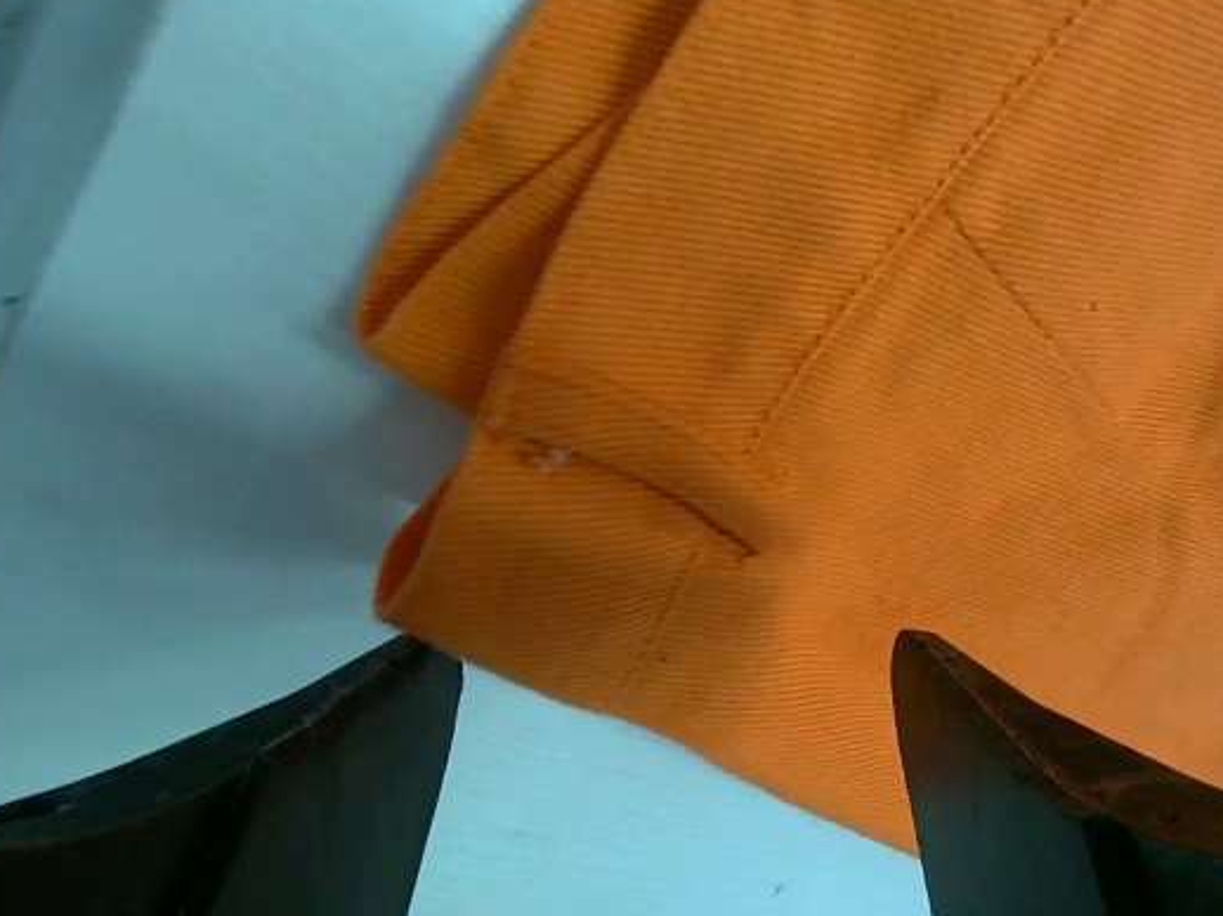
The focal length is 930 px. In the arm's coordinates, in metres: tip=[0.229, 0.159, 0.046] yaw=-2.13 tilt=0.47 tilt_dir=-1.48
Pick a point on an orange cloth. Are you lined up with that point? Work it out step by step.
Orange cloth: pixel (1018, 315)
Spot straight below the gripper: (661, 634)
Error right in the image ≈ 0.067 m
Error up in the image ≈ 0.042 m
Image right, in the arm's axes = (cos(yaw), sin(yaw)) = (cos(-2.13), sin(-2.13)) = (-0.531, -0.848)
Image up, in the arm's axes = (-sin(yaw), cos(yaw)) = (0.848, -0.531)
Move = error right × image right + error up × image up = 0.067 × (-0.531, -0.848) + 0.042 × (0.848, -0.531) = (0.000, -0.079) m
New position = tip + move = (0.229, 0.159) + (0.000, -0.079) = (0.229, 0.080) m
Length of the move = √(0.000² + (-0.079)²) = 0.079 m
Lined up (within 0.02 m)? 0.079 ≥ 0.02, so no
